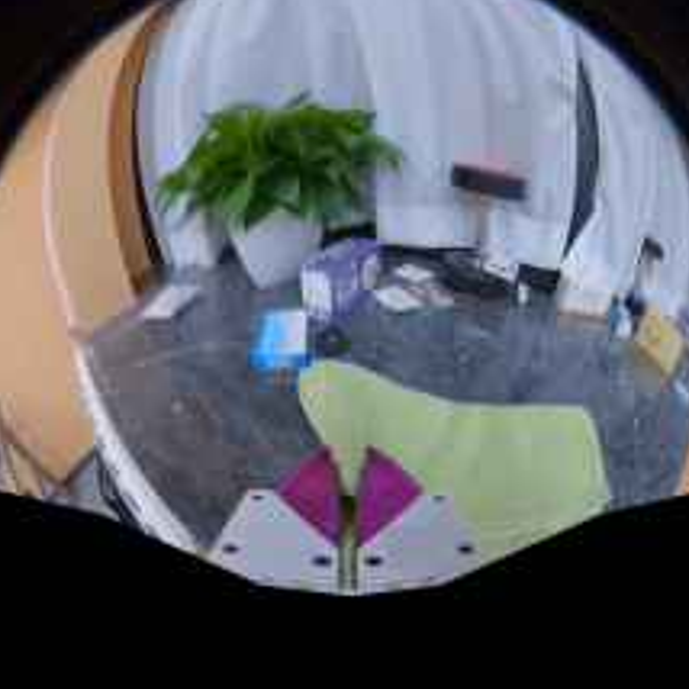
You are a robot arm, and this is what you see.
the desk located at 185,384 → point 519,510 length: 44 cm
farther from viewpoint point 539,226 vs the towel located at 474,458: point 539,226
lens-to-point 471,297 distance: 53 cm
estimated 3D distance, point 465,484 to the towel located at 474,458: 3 cm
